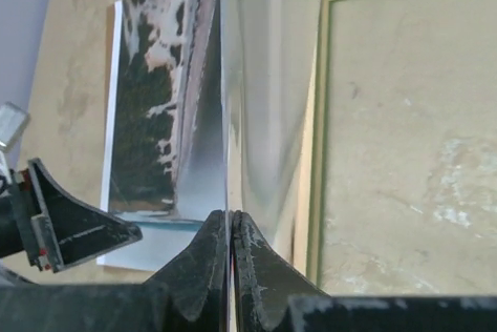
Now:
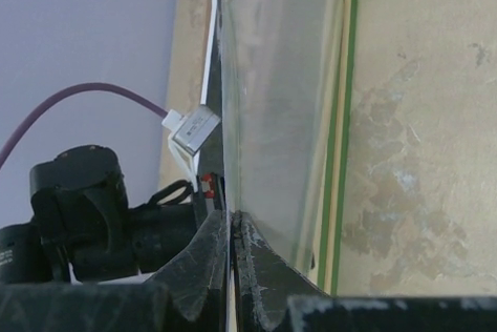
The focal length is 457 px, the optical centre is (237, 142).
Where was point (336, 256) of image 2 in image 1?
hidden
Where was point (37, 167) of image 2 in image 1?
moved
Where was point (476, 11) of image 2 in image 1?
[355, 59]
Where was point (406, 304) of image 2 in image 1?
on the gripper
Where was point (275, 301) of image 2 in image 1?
on the gripper
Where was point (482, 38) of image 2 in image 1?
[358, 79]
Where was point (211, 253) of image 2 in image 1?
on the gripper
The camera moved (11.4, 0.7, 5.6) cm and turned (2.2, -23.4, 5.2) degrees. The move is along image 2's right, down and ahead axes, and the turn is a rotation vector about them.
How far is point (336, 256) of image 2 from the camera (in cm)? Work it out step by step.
Match in image 1: hidden, so can't triangulate
Depth by eye: about 42.2 cm
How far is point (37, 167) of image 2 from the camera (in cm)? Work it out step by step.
Match in image 1: it moved, so can't triangulate
Depth by eye: about 34.9 cm
